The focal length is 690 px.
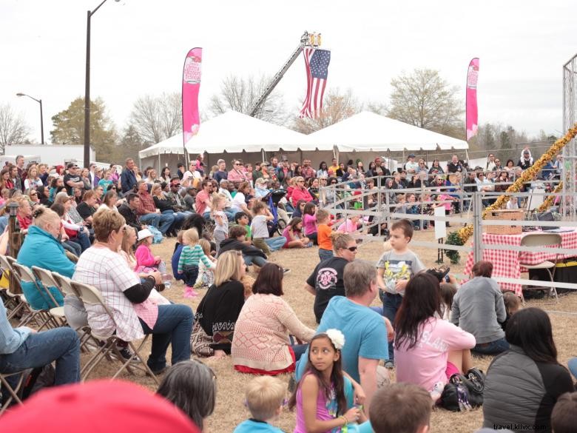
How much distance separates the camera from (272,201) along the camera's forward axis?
1681 centimetres

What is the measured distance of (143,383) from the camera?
6113 mm

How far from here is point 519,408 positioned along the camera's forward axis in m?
4.07

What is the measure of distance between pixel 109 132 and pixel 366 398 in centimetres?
6571

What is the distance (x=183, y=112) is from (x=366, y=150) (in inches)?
329

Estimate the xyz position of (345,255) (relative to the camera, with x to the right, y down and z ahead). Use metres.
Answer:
(0.58, 0.40, 7.02)

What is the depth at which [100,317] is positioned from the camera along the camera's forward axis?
5.71 meters

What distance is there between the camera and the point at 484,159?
38750mm

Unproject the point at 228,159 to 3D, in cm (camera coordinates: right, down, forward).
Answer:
(-258, -247, 2991)

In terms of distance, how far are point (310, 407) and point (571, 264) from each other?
22.9ft

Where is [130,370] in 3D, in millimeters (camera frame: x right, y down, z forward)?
(-1457, 1419, 6363)

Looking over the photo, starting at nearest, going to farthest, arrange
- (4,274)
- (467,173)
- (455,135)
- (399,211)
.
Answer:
1. (4,274)
2. (399,211)
3. (467,173)
4. (455,135)

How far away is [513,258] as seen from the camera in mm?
9188

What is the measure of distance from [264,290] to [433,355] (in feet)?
5.77

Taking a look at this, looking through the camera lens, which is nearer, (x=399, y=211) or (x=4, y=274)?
(x=4, y=274)

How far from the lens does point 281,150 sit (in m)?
28.0

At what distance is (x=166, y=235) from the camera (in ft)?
54.2

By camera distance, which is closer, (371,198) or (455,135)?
(371,198)

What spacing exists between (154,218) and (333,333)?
41.1 ft

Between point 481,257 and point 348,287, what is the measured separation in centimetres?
494

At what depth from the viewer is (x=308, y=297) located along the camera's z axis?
9.91 meters

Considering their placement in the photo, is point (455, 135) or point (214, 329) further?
point (455, 135)

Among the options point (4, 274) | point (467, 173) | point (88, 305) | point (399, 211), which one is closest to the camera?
point (88, 305)
